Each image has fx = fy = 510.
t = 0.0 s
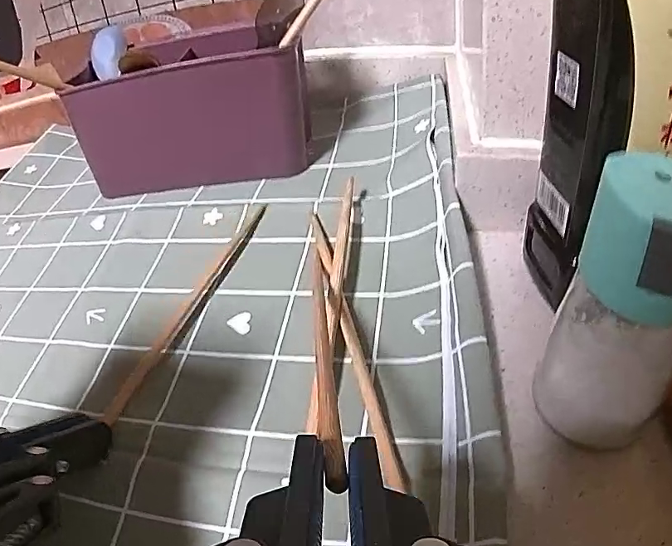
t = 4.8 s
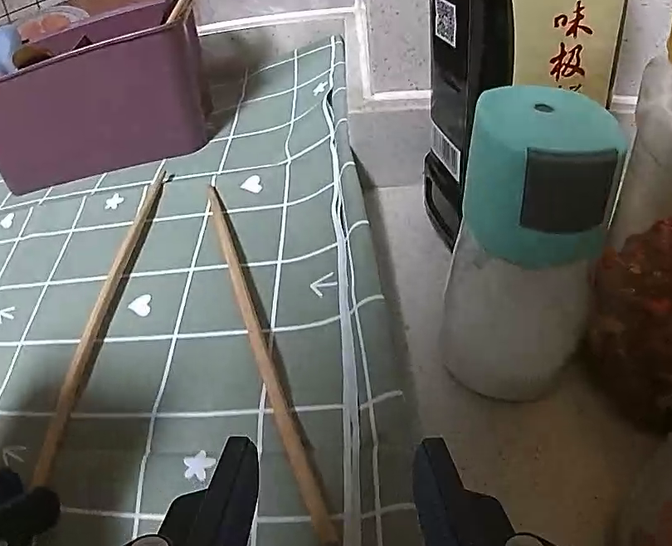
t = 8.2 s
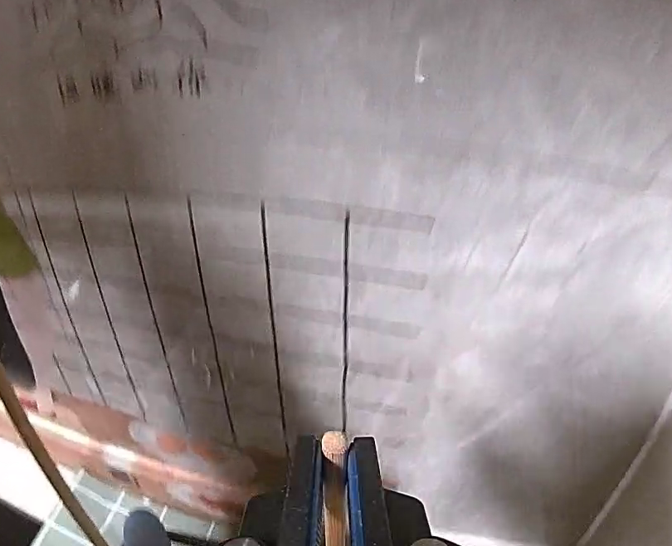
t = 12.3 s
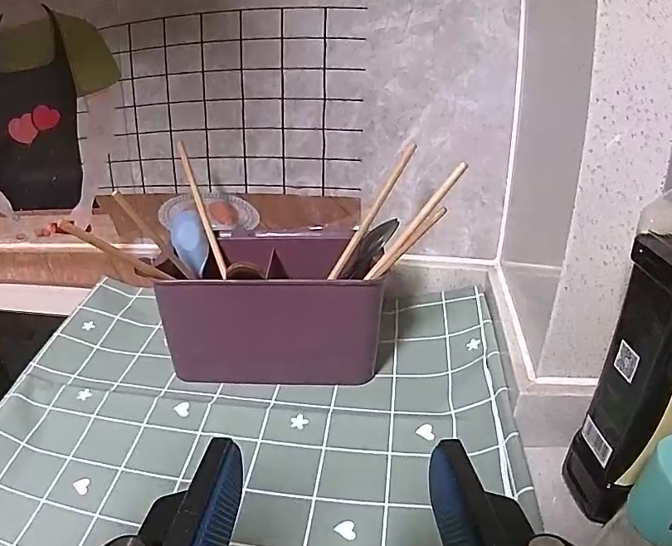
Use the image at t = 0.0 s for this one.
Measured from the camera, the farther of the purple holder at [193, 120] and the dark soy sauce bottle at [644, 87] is the purple holder.
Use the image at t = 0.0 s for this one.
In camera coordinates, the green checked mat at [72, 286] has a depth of 31.9 cm.
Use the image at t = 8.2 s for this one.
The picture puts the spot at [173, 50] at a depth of 20.8 cm.
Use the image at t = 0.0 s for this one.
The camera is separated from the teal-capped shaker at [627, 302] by 14.9 cm.
